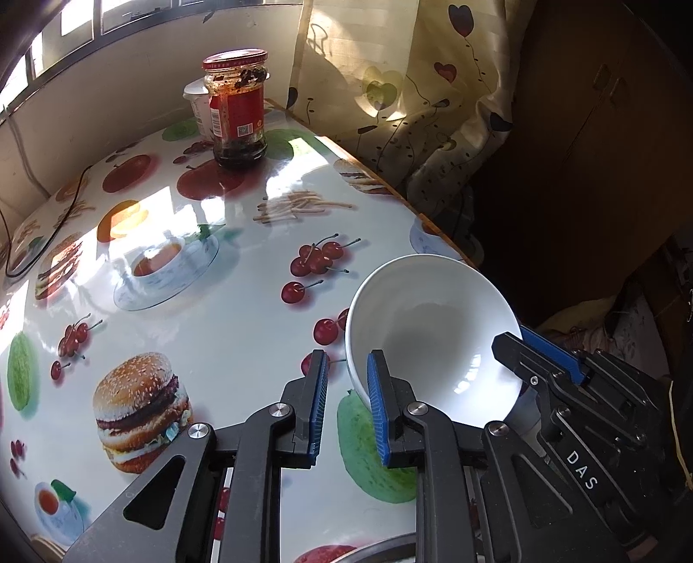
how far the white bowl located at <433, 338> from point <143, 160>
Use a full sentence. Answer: The estimated distance from point <143, 160> to the white bowl located at <433, 338> is 41.7 centimetres.
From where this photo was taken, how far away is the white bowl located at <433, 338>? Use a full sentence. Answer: The camera sees the white bowl located at <433, 338> at a depth of 15.2 centimetres.
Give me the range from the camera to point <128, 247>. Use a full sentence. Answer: The z-distance from the camera to point <128, 247> is 19.4 centimetres.
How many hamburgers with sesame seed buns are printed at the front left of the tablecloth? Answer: There is one sesame seed hamburger printed there.
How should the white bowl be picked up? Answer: Grip it gently by the rim.
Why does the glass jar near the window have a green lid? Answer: The jar's lid is actually red, not green.
